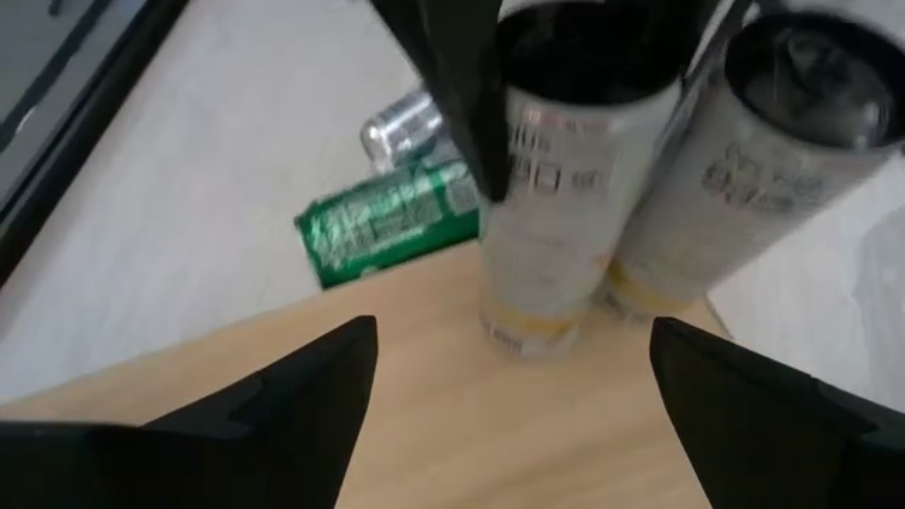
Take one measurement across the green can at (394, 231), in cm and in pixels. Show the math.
True span ≈ 5.3 cm
Endpoints: (376, 179), (404, 260)
Span in the image = √((404 − 376)² + (260 − 179)²) = 86 px
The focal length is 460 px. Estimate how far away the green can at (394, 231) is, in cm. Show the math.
Depth = focal length × true span / span in the image = 460 × 5.3 / 86 = 28.3 cm
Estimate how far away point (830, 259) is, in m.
0.320
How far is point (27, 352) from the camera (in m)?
0.300
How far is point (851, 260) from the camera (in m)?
0.319
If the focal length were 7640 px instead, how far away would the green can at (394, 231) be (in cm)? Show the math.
Depth = focal length × true span / span in the image = 7640 × 5.3 / 86 = 470.8 cm
